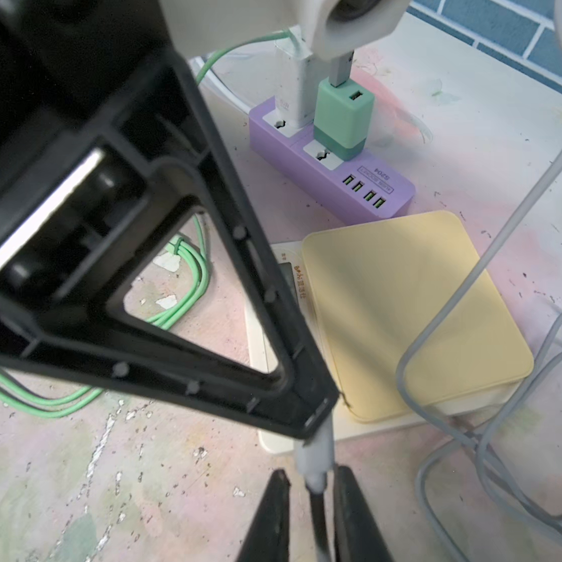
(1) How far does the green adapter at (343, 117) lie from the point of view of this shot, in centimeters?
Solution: I'd say 26.1 cm.
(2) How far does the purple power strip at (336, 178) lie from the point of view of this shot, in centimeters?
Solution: I'd say 28.4 cm.
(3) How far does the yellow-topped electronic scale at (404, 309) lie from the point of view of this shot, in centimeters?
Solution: I'd say 21.9 cm.
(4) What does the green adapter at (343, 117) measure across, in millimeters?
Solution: Roughly 46 mm.
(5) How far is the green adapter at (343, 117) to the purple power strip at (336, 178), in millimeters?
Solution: Around 44 mm.
